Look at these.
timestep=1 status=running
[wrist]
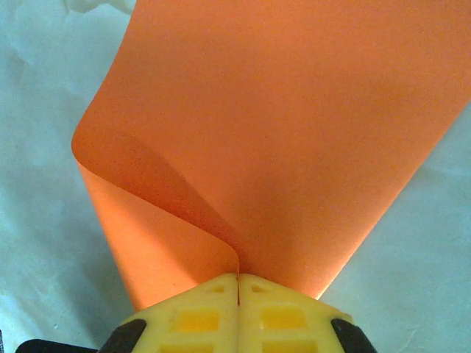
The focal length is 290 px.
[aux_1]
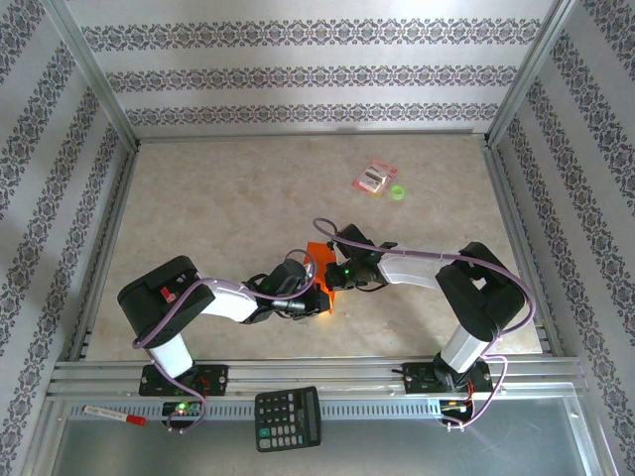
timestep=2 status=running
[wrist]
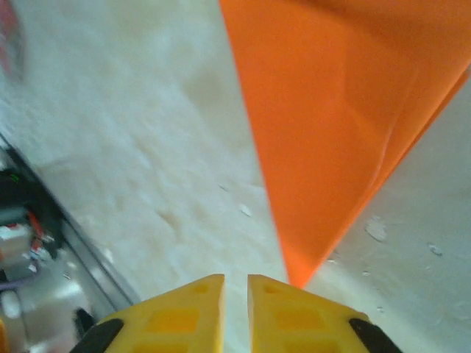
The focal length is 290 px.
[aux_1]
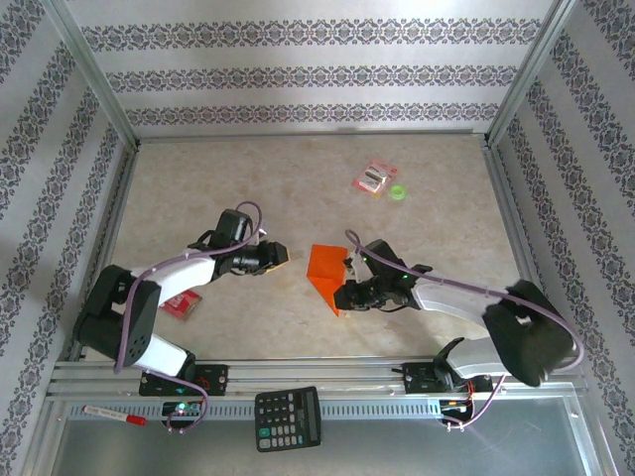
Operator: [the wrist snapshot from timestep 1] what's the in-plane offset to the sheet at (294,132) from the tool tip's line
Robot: Right 0.016 m, then up 0.050 m.
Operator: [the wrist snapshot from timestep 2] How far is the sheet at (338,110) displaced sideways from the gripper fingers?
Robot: Right 0.033 m.
